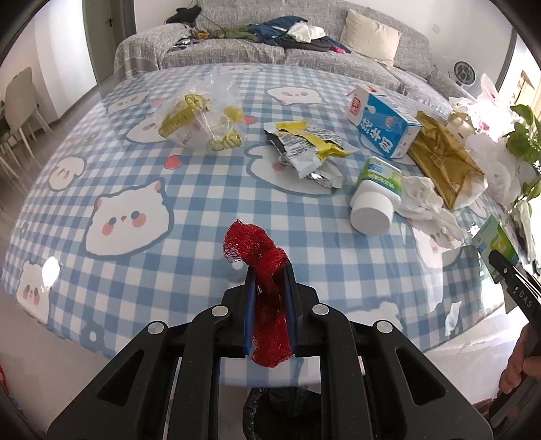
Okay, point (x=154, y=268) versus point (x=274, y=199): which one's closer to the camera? point (x=154, y=268)
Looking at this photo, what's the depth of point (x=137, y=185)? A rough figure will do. 19 centimetres
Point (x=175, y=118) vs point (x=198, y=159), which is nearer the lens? point (x=175, y=118)
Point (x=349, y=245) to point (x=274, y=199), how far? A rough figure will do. 8 centimetres
